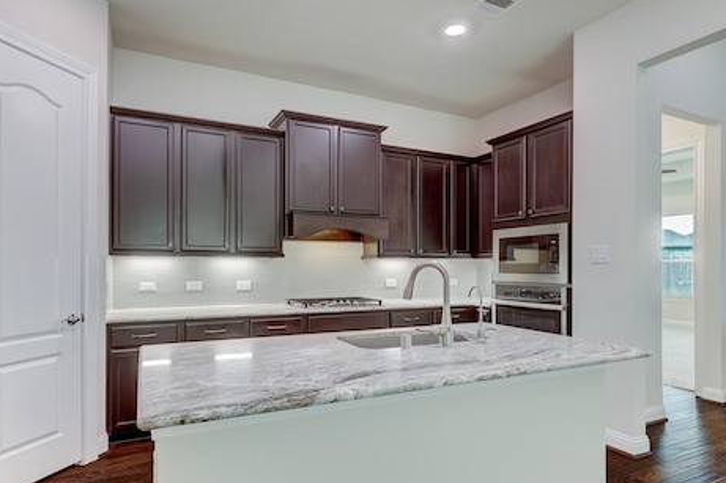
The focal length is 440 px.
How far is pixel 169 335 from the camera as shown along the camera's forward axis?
10.3 feet

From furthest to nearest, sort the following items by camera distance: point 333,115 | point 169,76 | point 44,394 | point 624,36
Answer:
point 333,115 → point 169,76 → point 624,36 → point 44,394

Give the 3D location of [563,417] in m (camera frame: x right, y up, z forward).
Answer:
(0.89, -0.79, 1.96)

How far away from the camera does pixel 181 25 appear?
3.30m

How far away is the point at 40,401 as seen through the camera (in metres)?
2.44

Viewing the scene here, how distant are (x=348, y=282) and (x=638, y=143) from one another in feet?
8.79

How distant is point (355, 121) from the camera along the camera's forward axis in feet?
14.2

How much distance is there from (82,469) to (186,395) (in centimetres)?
209

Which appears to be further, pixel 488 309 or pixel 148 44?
pixel 488 309

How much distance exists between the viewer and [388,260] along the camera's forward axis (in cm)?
470

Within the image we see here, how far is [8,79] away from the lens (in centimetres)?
236

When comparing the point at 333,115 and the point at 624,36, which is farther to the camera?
the point at 333,115

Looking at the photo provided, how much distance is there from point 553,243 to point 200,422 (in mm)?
3097

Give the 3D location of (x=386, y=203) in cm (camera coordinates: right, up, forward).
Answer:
(23, 37, 438)

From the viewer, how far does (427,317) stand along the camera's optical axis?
4133 mm

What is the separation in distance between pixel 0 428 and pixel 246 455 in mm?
1841

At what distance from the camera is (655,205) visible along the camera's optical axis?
329cm

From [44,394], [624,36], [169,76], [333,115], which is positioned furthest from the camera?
[333,115]

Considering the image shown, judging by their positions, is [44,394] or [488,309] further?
[488,309]

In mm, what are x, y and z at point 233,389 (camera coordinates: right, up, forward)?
(-386, -441, 1276)

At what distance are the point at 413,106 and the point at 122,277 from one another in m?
3.47

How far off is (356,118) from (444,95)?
0.97 meters

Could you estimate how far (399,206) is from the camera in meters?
4.47
